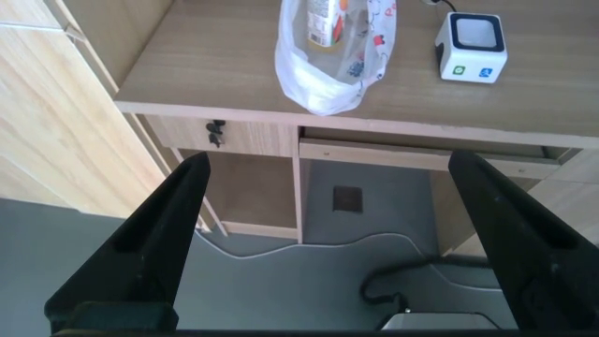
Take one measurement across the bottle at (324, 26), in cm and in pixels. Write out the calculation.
Actual size ≈ 6.7 cm
Endpoints: (308, 26), (343, 26)
Size in the image = 343 - 308 = 35 px
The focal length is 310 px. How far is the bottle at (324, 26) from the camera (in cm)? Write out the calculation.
Distance from the camera = focal length × actual size / size in the image = 310 × 6.7 / 35 = 59.3 cm
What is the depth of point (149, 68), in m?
0.592
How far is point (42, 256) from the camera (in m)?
1.139
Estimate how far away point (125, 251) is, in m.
0.083
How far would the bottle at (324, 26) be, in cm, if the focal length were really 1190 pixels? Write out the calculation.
Distance from the camera = focal length × actual size / size in the image = 1190 × 6.7 / 35 = 227.8 cm
